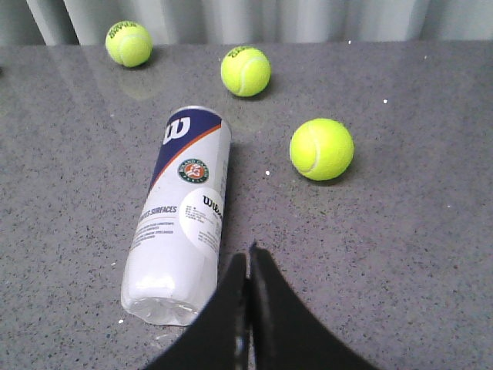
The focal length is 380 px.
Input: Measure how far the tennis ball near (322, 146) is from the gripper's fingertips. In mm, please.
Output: My estimate: 279 millimeters.
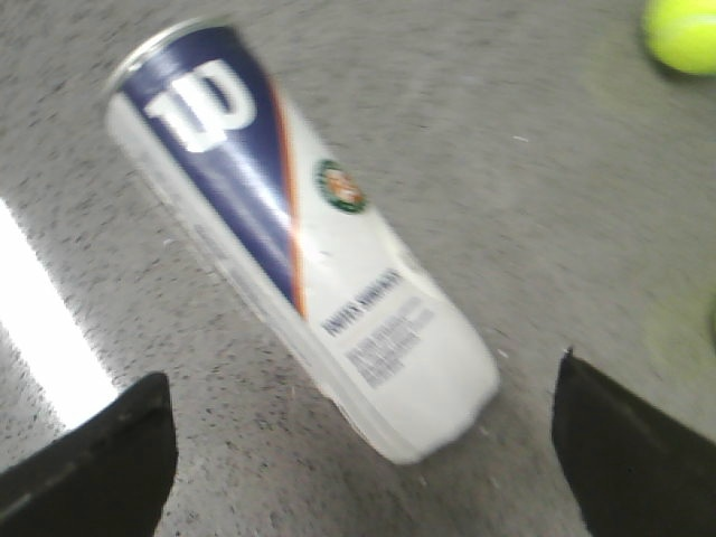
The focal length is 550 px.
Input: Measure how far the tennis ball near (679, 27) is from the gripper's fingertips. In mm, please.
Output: My estimate: 329 millimeters.
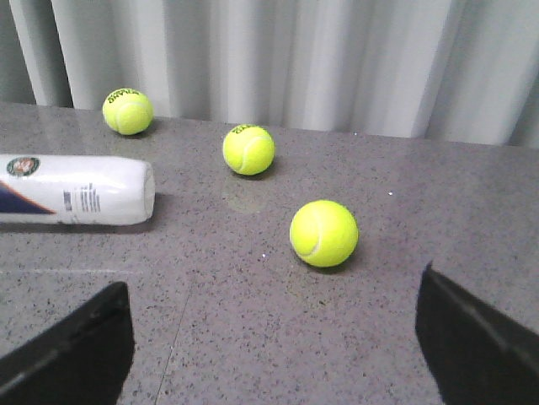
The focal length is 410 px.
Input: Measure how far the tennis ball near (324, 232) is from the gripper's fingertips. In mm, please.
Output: My estimate: 272 millimeters.
